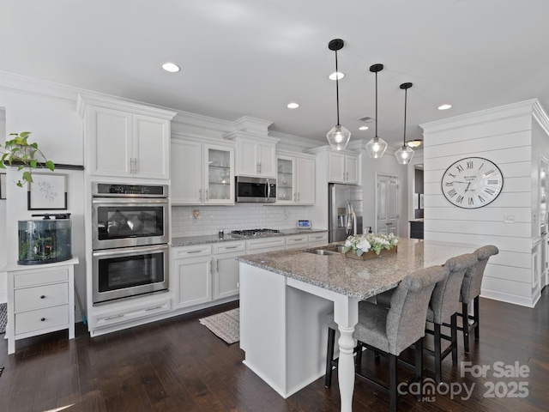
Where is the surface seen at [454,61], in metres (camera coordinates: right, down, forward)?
(1.69, -1.36, 2.59)

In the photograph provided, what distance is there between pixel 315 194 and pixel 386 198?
1916 mm

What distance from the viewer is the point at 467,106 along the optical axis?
3740 mm

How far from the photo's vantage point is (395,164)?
255 inches

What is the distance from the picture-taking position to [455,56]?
2504 mm

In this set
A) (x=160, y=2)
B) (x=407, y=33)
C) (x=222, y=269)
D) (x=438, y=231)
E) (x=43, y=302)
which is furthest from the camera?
(x=438, y=231)

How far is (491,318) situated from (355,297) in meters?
2.90

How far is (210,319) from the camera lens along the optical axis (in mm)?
3309

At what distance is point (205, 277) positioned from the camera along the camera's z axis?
3.58 meters

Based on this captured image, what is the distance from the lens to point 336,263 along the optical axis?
2215 mm

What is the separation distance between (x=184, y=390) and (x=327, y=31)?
2942mm

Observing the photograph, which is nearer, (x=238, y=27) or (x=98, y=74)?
(x=238, y=27)

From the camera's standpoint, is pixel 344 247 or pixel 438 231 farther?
pixel 438 231

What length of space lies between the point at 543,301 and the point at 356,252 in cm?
348

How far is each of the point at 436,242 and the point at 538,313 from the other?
154 cm

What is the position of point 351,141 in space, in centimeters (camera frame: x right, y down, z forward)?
(162, -137, 582)

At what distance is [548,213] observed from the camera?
15.4ft

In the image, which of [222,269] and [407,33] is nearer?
[407,33]

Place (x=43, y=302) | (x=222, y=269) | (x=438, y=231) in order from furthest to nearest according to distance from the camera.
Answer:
(x=438, y=231), (x=222, y=269), (x=43, y=302)

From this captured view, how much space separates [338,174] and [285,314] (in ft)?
12.5

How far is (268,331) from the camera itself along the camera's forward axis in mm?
2115

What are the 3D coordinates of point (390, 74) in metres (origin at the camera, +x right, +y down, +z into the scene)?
(1.20, -1.36, 2.84)

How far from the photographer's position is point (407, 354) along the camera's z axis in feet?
8.26
